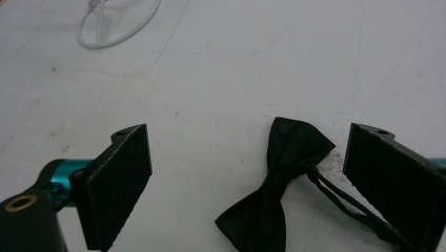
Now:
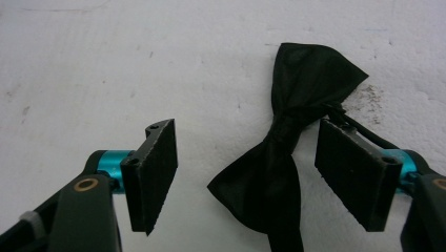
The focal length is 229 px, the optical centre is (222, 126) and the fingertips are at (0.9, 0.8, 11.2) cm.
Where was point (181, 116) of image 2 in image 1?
[197, 165]
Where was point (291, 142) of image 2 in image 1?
[280, 191]
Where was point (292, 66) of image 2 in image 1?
[283, 134]
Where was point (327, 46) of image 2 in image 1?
[308, 123]
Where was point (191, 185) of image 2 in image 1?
[201, 221]
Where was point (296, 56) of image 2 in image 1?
[285, 127]
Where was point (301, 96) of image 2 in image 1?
[288, 157]
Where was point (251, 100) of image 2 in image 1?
[252, 156]
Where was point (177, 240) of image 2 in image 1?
out of view
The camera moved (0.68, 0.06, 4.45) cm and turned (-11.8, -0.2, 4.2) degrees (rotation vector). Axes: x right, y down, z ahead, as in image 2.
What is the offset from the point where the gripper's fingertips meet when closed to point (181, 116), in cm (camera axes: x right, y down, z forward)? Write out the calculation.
Same point in image 1: (197, 165)
Lens distortion: small
With the camera's turn undone = (197, 165) rotated by (11.8, 0.2, -4.2) degrees = (199, 119)
Shift in x = 199 - 181 = 18 px
Pixels from centre = 199 - 222 = -23 px
Depth = (focal length * move right - pixels from centre * move ahead) / shift = (229 * 0.68 - (-23) * 4.45) / 18 = (155.72 - (-102.35)) / 18 = 258.07 / 18 = 14.3 cm
Right of the camera = (x - centre x) * depth / focal length = (181 - 222) * 14.3 / 229 = -2.6 cm
Down from the camera = (y - centre y) * depth / focal length = (116 - 126) * 14.3 / 229 = -0.6 cm
Offset = (right, down, depth) - fingertips = (-2.6, -0.6, 14.3) - (0.9, 0.8, 11.2) = (-3.5, -1.4, 3.1) cm
Would the fingertips close on that exact spot? no
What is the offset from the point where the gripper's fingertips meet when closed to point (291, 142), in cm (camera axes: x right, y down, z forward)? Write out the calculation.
Same point in image 1: (280, 191)
Lens distortion: small
With the camera's turn undone = (280, 191) rotated by (11.8, 0.2, -4.2) degrees = (282, 138)
Shift in x = 282 - 291 = -9 px, too small to triangulate
Estimated depth ~ 11.2 cm
Right of the camera = (x - centre x) * depth / focal length = (291 - 222) * 11.2 / 229 = 3.4 cm
Down from the camera = (y - centre y) * depth / focal length = (142 - 126) * 11.2 / 229 = 0.8 cm
Offset = (right, down, depth) - fingertips = (3.4, 0.8, 11.2) - (0.9, 0.8, 11.2) = (2.5, 0.0, 0.0) cm
Would the fingertips close on that exact spot? maybe
